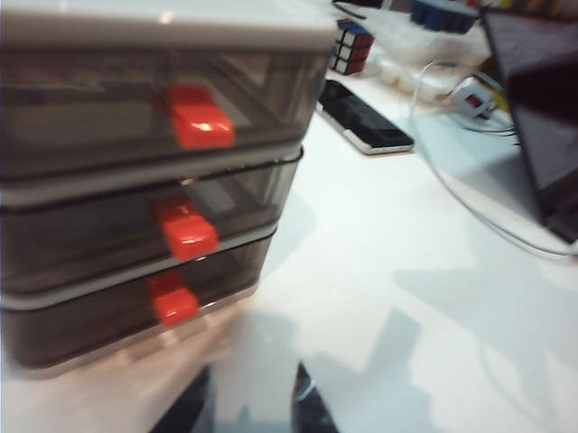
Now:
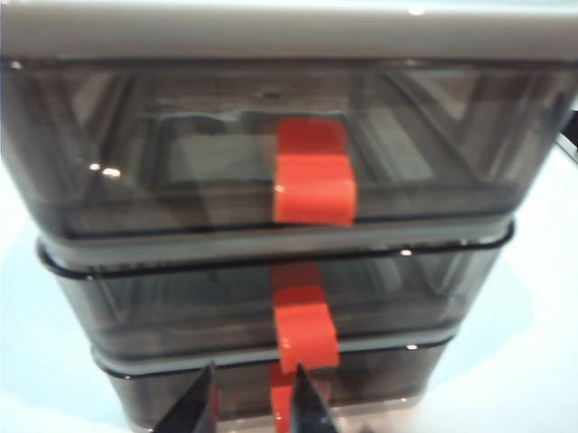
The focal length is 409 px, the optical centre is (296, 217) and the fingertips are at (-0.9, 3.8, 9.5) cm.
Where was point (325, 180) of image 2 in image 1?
[212, 121]
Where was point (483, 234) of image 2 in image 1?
[287, 154]
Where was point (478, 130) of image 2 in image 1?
[274, 91]
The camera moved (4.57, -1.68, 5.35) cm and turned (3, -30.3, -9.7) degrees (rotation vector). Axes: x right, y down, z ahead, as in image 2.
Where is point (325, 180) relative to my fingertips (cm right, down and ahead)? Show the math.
Match in image 1: (212, 121)
Lens distortion: small
Corrected for the turn = (212, 121) rotated by (-3, 30.3, 9.7) degrees = (450, 146)
Disparity in x = 450 − 325 = 125 px
Pixels from centre = 450 − 296 = 154 px
Depth = (focal length × move right − pixels from centre × move ahead) / disparity = (409 × 4.57 − 154 × 5.35) / 125 = (1869.13 − 823.9) / 125 = 1045.23 / 125 = 8.4 cm
Right of the camera = (x − centre x) × depth / focal length = (325 − 296) × 8.4 / 409 = 0.6 cm
Down from the camera = (y − centre y) × depth / focal length = (180 − 217) × 8.4 / 409 = -0.8 cm
Offset = (right, down, depth) − fingertips = (0.6, -0.8, 8.4) − (-0.9, 3.8, 9.5) = (1.5, -4.6, -1.1) cm
Between the fingers? no
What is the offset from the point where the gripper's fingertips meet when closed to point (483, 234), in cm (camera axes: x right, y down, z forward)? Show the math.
Match in image 1: (287, 154)
Lens distortion: small
Corrected for the turn = (287, 154) rotated by (-3, 30.3, 9.7) degrees = (532, 188)
Disparity in x = 532 − 483 = 49 px
Pixels from centre = 532 − 296 = 236 px
Depth = (focal length × move right − pixels from centre × move ahead) / disparity = (409 × 4.57 − 236 × 5.35) / 49 = (1869.13 − 1262.6) / 49 = 606.53 / 49 = 12.4 cm
Right of the camera = (x − centre x) × depth / focal length = (483 − 296) × 12.4 / 409 = 5.7 cm
Down from the camera = (y − centre y) × depth / focal length = (234 − 217) × 12.4 / 409 = 0.5 cm
Offset = (right, down, depth) − fingertips = (5.7, 0.5, 12.4) − (-0.9, 3.8, 9.5) = (6.6, -3.3, 2.9) cm
Between the fingers? no
